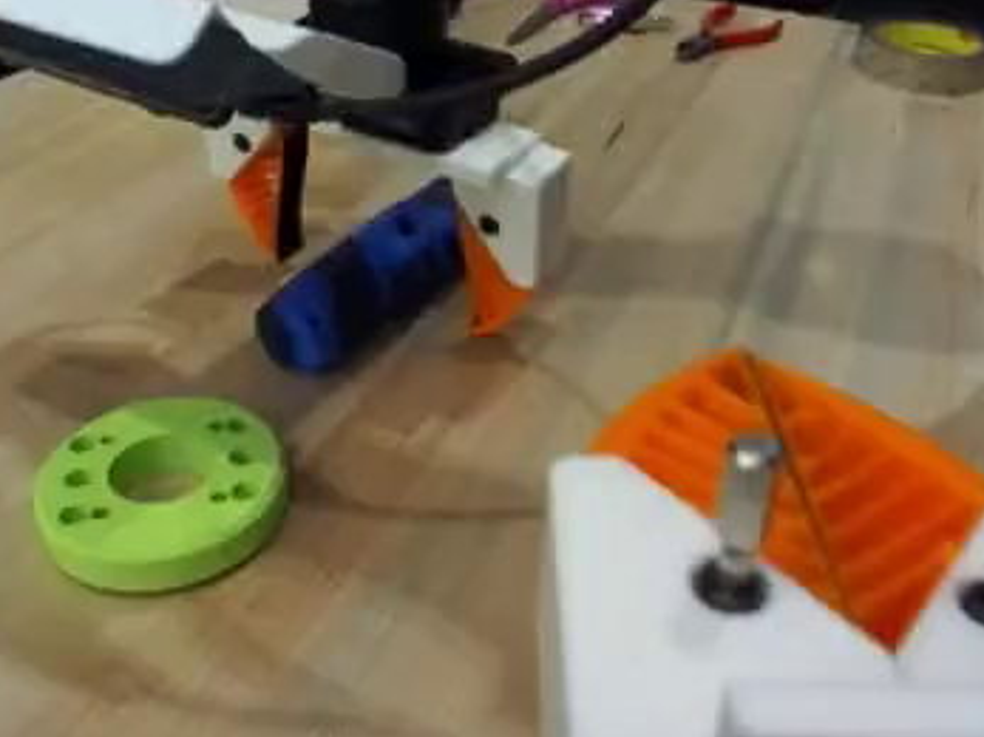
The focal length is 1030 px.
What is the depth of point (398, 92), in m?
0.387
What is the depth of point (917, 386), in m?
0.474
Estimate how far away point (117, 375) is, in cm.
45.7
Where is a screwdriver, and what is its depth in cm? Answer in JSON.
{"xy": [347, 290], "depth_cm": 46.3}
